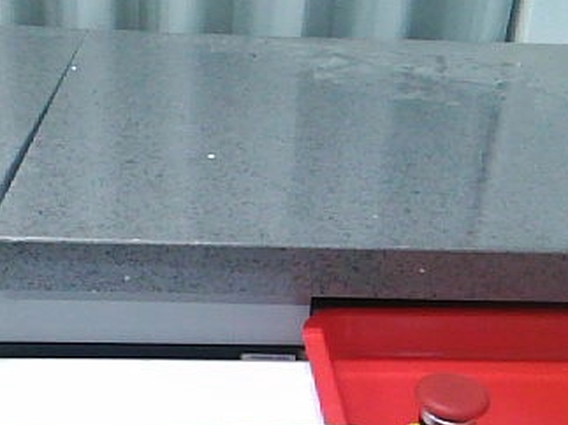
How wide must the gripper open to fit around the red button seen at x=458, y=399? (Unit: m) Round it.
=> around 0.04 m
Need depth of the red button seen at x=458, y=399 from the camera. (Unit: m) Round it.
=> around 0.45 m
